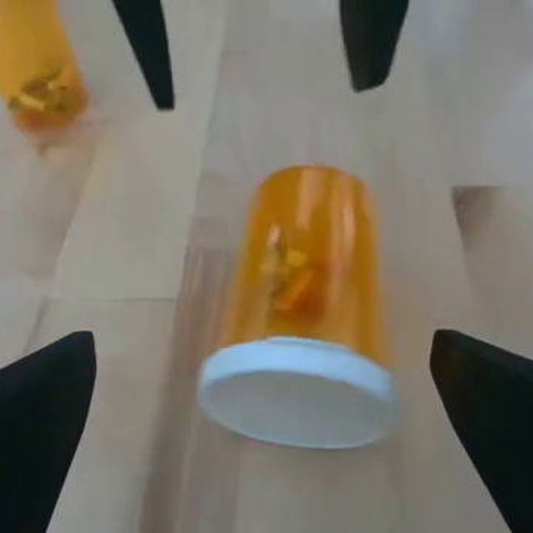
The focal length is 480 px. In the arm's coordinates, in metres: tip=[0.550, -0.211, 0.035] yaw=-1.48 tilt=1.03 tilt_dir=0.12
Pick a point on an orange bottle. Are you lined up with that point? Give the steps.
Orange bottle: at (296, 379)
Going straight down, the gripper lands at: (267, 354)
Error right in the image ≈ 0.006 m
Error up in the image ≈ -0.010 m
Image right, in the arm's axes = (cos(yaw), sin(yaw)) = (cos(-1.48), sin(-1.48)) = (0.091, -0.996)
Image up, in the arm's axes = (-sin(yaw), cos(yaw)) = (0.996, 0.091)
Move = error right * image right + error up * image up = 0.006 * (0.091, -0.996) + (-0.010) * (0.996, 0.091) = (-0.009, -0.007) m
New position = tip + move = (0.550, -0.211) + (-0.009, -0.007) = (0.541, -0.218) m
Distance to move = sqrt((-0.009)^2 + (-0.007)^2) = 0.011 m
Lined up (within 0.02 m)? 0.011 < 0.02, so yes
